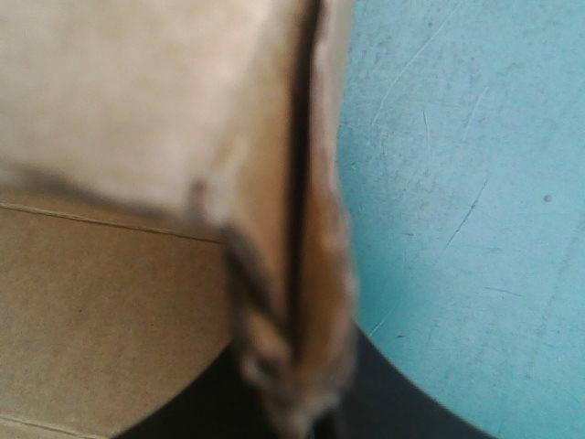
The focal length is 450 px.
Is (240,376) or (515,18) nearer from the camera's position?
(240,376)

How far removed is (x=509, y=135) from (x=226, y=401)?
232mm

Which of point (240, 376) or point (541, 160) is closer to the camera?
point (240, 376)

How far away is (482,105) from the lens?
254 mm

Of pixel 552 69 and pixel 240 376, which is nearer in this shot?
pixel 240 376

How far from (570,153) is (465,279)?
0.09 metres

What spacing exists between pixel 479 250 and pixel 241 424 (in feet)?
0.70

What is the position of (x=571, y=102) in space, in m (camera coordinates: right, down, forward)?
(0.152, -0.052, 0.247)

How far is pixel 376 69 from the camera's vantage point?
0.27 m

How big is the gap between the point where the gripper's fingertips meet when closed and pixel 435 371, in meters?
0.15

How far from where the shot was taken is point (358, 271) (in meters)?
0.25

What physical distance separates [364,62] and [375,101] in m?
0.02

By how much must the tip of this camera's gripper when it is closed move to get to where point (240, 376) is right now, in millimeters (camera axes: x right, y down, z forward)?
(-10, -2, -46)

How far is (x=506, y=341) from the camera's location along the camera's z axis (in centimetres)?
24.0

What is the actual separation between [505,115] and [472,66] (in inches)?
1.33

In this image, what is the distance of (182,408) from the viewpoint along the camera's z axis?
0.07 meters

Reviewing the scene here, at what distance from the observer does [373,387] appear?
0.07 metres

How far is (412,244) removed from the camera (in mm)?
251

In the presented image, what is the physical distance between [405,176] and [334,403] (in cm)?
20.2

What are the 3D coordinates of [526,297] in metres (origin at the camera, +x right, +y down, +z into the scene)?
(0.124, 0.053, 0.240)

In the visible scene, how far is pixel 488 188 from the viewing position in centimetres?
24.9

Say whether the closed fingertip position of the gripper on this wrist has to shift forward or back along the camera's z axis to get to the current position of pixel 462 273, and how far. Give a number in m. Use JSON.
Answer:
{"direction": "forward", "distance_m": 0.124}

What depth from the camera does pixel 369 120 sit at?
262mm

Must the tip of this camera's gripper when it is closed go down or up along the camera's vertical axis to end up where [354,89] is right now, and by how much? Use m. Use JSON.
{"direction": "up", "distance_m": 0.096}

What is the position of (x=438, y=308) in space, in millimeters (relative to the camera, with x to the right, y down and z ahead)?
(80, 60, 246)
